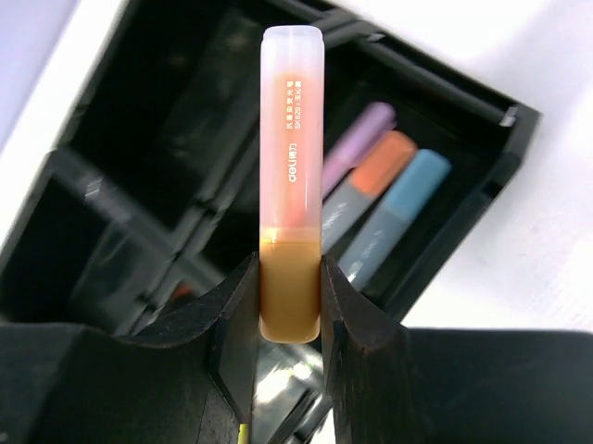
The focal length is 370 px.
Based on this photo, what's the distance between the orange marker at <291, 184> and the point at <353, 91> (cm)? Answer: Roughly 14.8 cm.
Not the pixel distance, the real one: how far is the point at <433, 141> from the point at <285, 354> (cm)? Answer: 16.5 cm
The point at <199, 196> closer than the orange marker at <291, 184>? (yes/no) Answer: No
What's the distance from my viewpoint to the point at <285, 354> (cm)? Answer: Looks like 19.3 cm.
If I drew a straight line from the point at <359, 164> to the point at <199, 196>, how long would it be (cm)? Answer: That's roughly 10.2 cm.
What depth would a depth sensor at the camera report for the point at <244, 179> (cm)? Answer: Looks like 20.0 cm.
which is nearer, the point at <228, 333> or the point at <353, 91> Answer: Pretty sure it's the point at <228, 333>.
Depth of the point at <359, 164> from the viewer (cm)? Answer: It's about 23.7 cm away.
